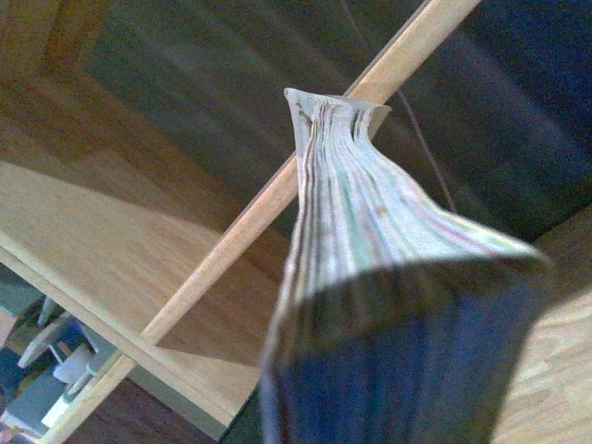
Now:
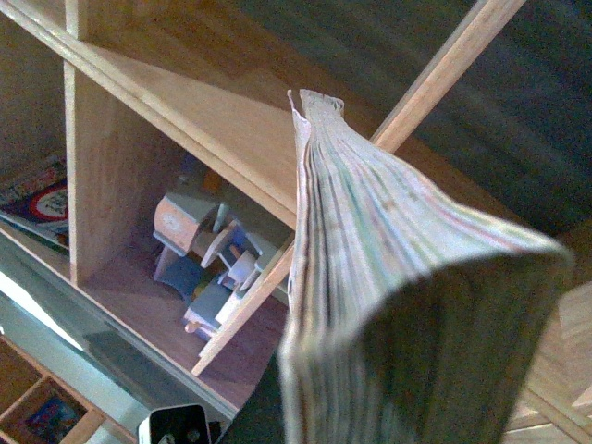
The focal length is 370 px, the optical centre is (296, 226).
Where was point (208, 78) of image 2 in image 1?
[30, 161]
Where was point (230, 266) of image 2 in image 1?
[61, 362]
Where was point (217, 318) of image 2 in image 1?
[44, 421]
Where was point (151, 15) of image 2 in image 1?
out of view
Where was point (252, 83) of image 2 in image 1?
[90, 169]
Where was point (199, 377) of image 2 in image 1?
out of view
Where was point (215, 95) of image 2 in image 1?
[33, 184]
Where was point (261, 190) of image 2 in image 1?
[76, 302]
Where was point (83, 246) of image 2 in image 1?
out of view
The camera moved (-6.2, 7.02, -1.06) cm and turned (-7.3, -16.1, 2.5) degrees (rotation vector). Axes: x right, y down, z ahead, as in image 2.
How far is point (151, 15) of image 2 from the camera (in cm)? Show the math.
In image 1: out of view, so can't triangulate
Depth by eye: about 45.9 cm
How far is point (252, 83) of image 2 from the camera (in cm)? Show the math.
In image 1: (90, 169)
Lens distortion: small
Corrected for the turn = (90, 169) rotated by (7.3, 16.1, -2.5) degrees = (204, 134)
Disparity in y = 134 - 83 = 51 px
Pixels from centre = 134 - 226 = -92 px
Depth = (focal length * move down - pixels from centre * move ahead) / disparity = (370 * 7.02 - (-92) * (-1.06)) / 51 = (2597.4 - 97.52) / 51 = 2499.88 / 51 = 49.0 cm
